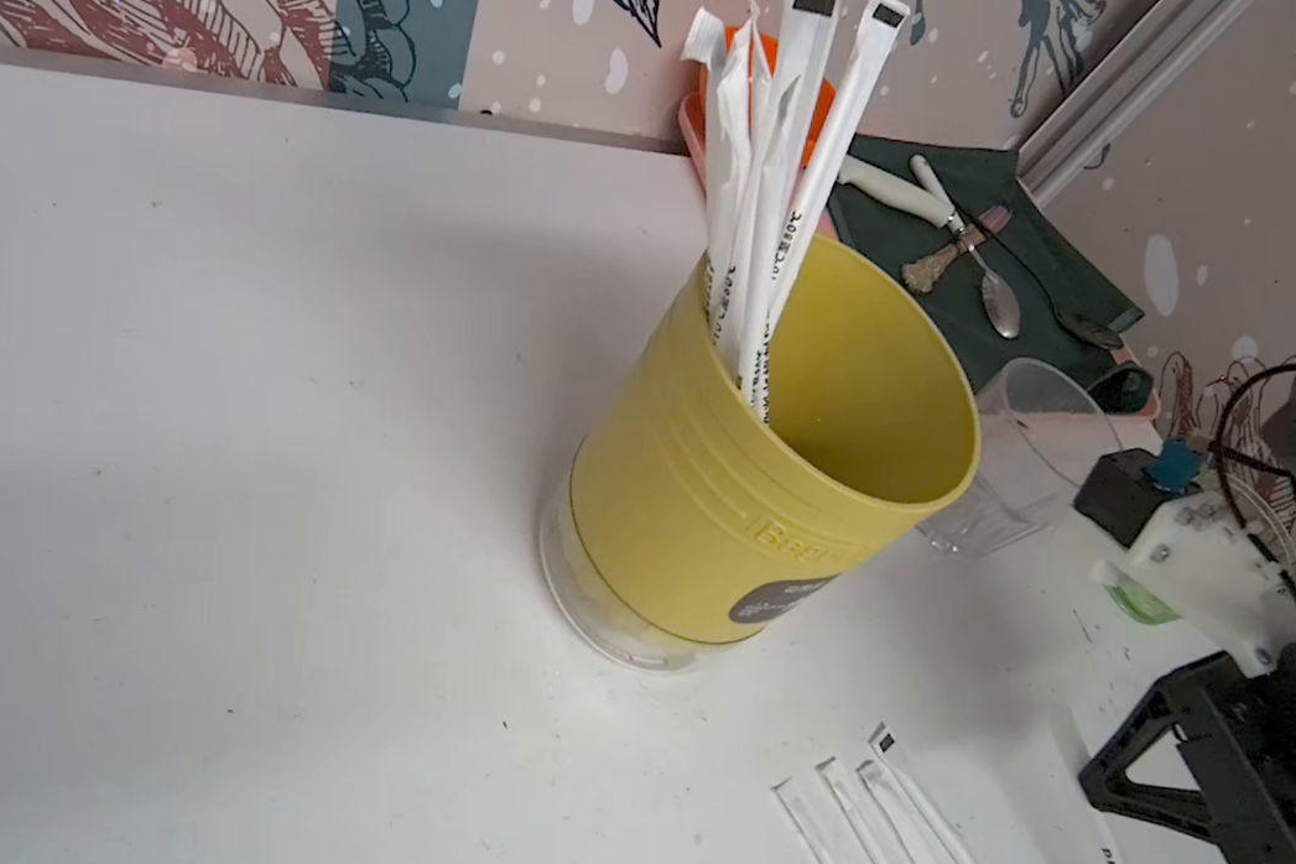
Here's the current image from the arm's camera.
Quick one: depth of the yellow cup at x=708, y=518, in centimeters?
28.3 centimeters

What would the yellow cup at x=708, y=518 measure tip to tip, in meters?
0.182 meters

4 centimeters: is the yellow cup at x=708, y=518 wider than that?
yep

